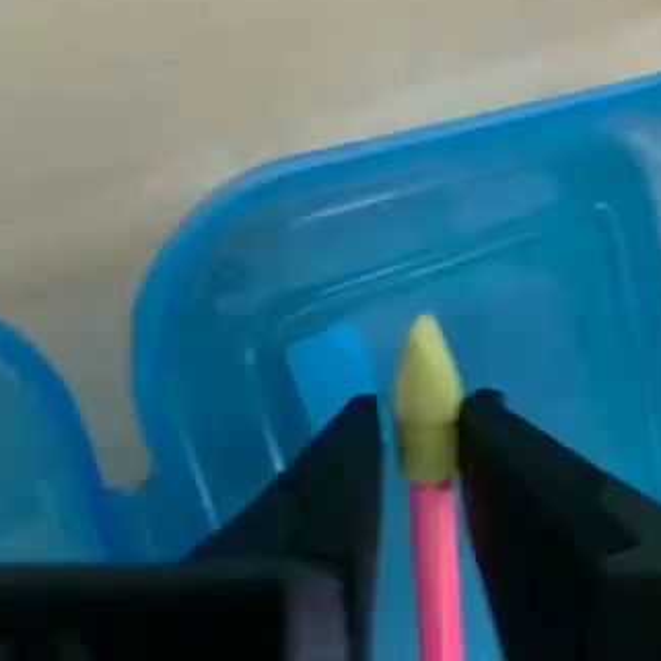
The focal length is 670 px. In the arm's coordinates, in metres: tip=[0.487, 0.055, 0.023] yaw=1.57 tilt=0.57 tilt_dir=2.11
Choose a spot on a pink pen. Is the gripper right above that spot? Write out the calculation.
Pink pen: at (431, 540)
Going straight down, the gripper lands at: (411, 414)
Offset right in the picture: about -0.001 m
Offset up in the picture: about -0.018 m
Picture right, in the arm's axes = (cos(yaw), sin(yaw)) = (cos(1.57), sin(1.57)) = (0.001, 1.000)
Picture up, in the arm's axes = (-sin(yaw), cos(yaw)) = (-1.000, 0.001)
Move = offset right * picture right + offset up * picture up = -0.001 * (0.001, 1.000) + (-0.018) * (-1.000, 0.001) = (0.018, -0.001) m
Goal = tip + move = (0.487, 0.055) + (0.018, -0.001) = (0.505, 0.054) m
Length of the move = sqrt(0.018^2 + (-0.001)^2) = 0.018 m
Lined up (within 0.02 m)? 0.018 < 0.02, so yes
